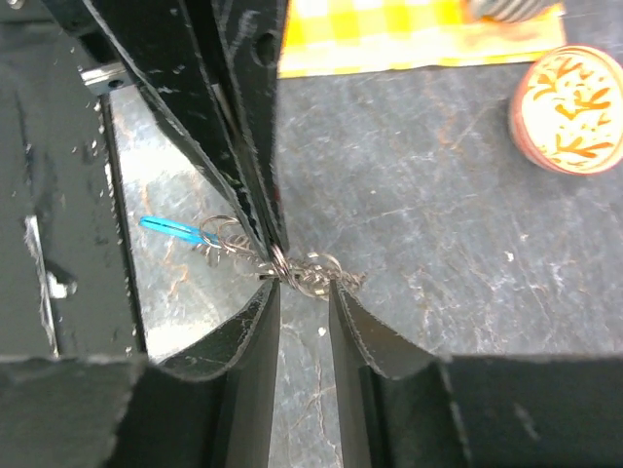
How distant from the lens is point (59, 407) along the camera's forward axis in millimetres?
32

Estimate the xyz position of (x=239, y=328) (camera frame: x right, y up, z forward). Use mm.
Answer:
(-18, -24, 97)

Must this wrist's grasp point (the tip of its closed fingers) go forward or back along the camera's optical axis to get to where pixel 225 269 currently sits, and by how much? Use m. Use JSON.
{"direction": "forward", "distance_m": 0.182}

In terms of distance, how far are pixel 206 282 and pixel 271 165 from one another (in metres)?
0.222

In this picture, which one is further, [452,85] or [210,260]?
[452,85]

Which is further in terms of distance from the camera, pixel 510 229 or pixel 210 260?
pixel 510 229

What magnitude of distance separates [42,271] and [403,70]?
1.194 ft

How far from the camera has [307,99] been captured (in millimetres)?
348

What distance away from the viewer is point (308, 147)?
1.139ft

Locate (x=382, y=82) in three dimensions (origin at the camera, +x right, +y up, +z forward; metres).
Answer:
(0.069, 0.145, 0.362)

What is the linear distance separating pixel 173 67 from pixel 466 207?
1.092 feet

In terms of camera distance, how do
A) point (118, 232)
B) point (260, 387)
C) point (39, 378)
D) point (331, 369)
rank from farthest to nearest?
point (331, 369) > point (118, 232) > point (260, 387) > point (39, 378)

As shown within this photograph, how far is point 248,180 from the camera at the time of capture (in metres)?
0.131

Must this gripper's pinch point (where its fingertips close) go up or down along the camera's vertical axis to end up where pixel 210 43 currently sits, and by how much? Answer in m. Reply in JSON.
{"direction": "up", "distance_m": 0.072}

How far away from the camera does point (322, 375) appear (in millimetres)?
342

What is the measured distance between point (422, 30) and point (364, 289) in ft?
0.833

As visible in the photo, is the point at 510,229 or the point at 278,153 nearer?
the point at 278,153

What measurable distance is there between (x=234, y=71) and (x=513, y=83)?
378 mm

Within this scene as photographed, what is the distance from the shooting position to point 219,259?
1.085 ft

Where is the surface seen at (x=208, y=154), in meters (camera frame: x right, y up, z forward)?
(-0.031, 0.025, 0.118)

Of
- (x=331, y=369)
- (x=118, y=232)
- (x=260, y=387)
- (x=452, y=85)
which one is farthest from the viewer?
(x=452, y=85)

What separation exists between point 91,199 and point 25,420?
32.7cm

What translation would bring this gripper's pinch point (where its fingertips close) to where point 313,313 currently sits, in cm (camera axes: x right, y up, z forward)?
(0.6, -5.0, 19.4)

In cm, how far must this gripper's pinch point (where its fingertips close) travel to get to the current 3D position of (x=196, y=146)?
6.6

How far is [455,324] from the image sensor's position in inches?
14.40

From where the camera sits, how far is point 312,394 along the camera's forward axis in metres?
0.340

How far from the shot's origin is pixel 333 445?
34.2cm
